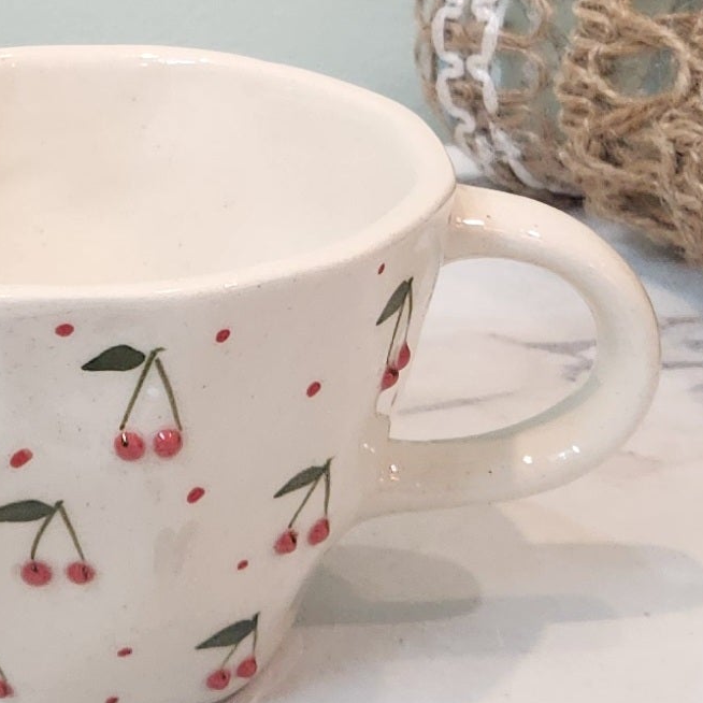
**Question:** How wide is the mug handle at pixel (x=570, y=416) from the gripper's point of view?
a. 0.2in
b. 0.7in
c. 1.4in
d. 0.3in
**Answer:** c. 1.4in

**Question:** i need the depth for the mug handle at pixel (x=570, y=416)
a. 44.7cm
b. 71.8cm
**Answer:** a. 44.7cm

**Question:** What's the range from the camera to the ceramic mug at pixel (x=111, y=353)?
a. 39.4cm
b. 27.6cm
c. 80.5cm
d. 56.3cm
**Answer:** a. 39.4cm

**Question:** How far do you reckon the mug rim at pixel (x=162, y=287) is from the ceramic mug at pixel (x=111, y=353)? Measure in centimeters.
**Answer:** 1.0cm

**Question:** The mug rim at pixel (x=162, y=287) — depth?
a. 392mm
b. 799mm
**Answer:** a. 392mm

